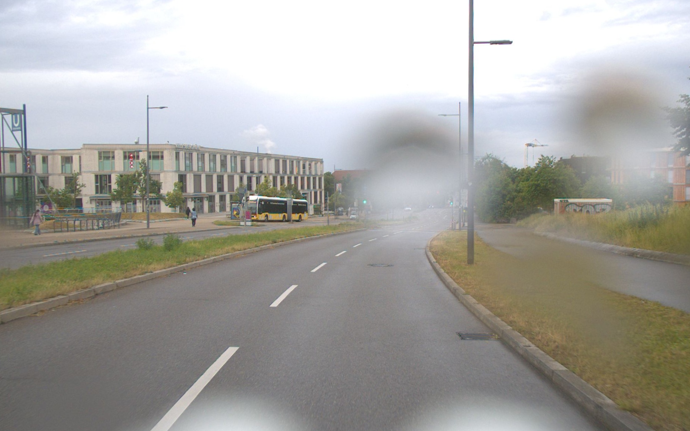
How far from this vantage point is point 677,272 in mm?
13468

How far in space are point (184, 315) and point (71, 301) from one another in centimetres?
212

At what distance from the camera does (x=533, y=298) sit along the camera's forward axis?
33.9 ft

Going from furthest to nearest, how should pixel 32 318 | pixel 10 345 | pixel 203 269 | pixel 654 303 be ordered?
pixel 203 269
pixel 654 303
pixel 32 318
pixel 10 345

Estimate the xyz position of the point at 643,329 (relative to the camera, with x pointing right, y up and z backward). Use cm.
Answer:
(366, -133, -744)

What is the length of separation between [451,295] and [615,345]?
5268 mm

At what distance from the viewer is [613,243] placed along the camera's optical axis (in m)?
21.6

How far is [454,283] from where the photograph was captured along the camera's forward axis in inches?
512

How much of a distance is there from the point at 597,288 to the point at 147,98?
4432 centimetres

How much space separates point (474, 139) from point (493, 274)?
441 centimetres

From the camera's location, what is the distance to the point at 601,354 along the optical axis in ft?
20.5

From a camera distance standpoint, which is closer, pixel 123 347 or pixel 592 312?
pixel 123 347

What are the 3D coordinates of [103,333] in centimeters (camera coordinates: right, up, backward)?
(-304, -141, -770)

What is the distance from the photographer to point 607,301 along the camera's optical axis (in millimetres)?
9729

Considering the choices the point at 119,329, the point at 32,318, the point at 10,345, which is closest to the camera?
the point at 10,345

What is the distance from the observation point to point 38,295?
31.4 ft

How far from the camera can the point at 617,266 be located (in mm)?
15405

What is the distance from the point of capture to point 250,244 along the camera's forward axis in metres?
26.0

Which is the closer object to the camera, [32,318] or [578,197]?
[32,318]

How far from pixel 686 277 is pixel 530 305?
17.1ft

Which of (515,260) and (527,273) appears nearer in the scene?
(527,273)

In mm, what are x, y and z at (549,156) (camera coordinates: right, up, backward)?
(23021, 6345, -68416)

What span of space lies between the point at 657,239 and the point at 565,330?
12.8 metres
